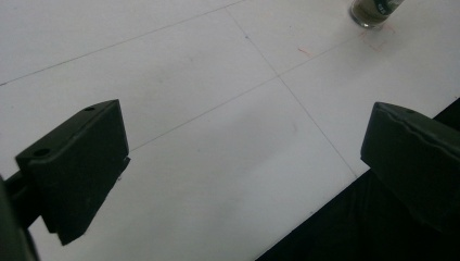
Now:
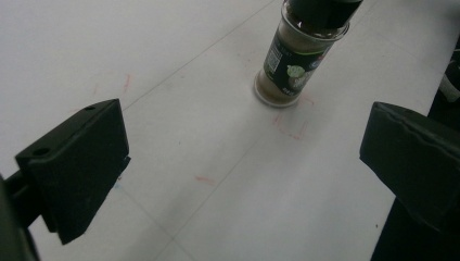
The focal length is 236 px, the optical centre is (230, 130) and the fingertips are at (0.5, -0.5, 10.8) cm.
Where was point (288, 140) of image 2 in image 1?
[368, 48]
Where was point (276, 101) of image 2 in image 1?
[366, 19]
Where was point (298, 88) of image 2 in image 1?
[391, 7]
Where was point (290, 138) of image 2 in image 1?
[369, 48]
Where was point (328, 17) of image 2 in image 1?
out of view
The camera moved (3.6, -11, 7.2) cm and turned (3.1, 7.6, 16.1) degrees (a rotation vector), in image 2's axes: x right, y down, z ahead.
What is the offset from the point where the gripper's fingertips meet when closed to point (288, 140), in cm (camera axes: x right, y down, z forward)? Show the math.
Match in image 1: (368, 48)
Lens distortion: small
Corrected for the turn = (368, 48) rotated by (-3.1, -7.6, -16.1) degrees = (303, 38)
Disparity in y = 38 - 140 = -102 px
Pixels from centre = 38 - 130 = -92 px
Depth = (focal length · move down - pixels from centre · move ahead) / disparity = (236 · (-11) - (-92) · 7.2) / (-102) = (-2596 - (-662.4)) / (-102) = -1933.6 / (-102) = 19.0 cm
Right of the camera = (x - centre x) · depth / focal length = (288 - 230) · 19.0 / 236 = 4.7 cm
Down from the camera = (y - centre y) · depth / focal length = (140 - 130) · 19.0 / 236 = 0.8 cm
Offset = (right, down, depth) - fingertips = (4.7, 0.8, 19.0) - (0.5, -0.5, 10.8) = (4.2, 1.3, 8.2) cm
Between the fingers? no
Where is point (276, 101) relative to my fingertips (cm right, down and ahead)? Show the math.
Match in image 1: (366, 19)
Lens distortion: small
Corrected for the turn = (366, 19) rotated by (-3.1, -7.6, -16.1) degrees = (294, 13)
Disparity in y = 13 - 101 = -88 px
Pixels from centre = 13 - 130 = -117 px
Depth = (focal length · move down - pixels from centre · move ahead) / disparity = (236 · (-11) - (-117) · 7.2) / (-88) = (-2596 - (-842.4)) / (-88) = -1753.6 / (-88) = 19.9 cm
Right of the camera = (x - centre x) · depth / focal length = (276 - 230) · 19.9 / 236 = 3.9 cm
Down from the camera = (y - centre y) · depth / focal length = (101 - 130) · 19.9 / 236 = -2.4 cm
Offset = (right, down, depth) - fingertips = (3.9, -2.4, 19.9) - (0.5, -0.5, 10.8) = (3.4, -1.9, 9.1) cm
Between the fingers? no
